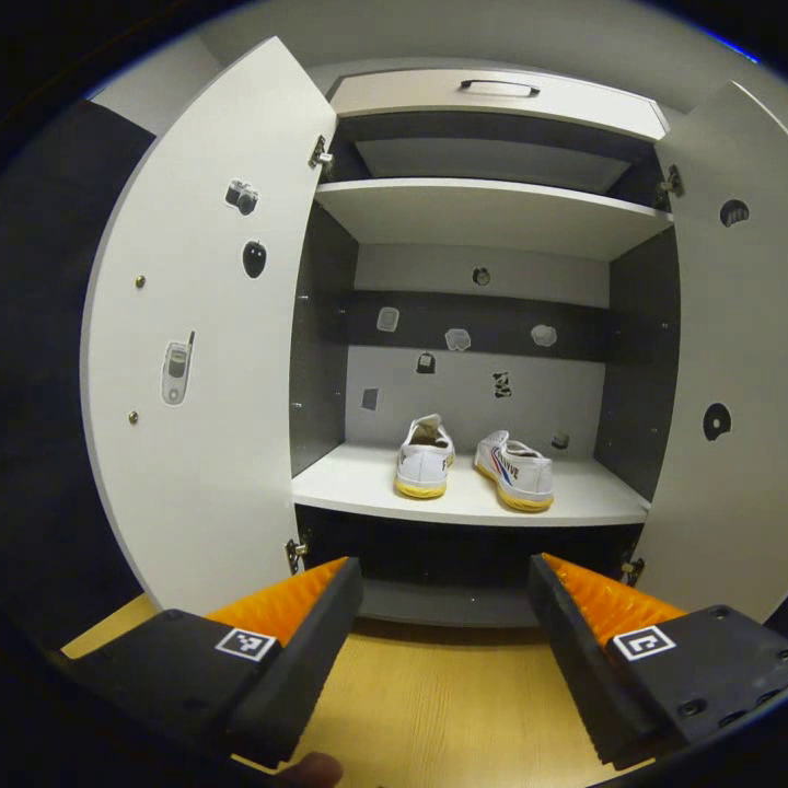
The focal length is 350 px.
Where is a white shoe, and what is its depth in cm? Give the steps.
Pixel: (428, 450)
Opposite edges: (401, 450), (452, 462)
Size in pixels = √((452 - 401)² + (462 - 450)²) = 52 px
Real size ≈ 6.7 cm
Depth = focal length × real size / size in pixels = 350 × 6.7 / 52 = 45.1 cm
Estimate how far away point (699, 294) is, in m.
0.298
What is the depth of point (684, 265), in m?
0.322
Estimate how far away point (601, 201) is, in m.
0.358
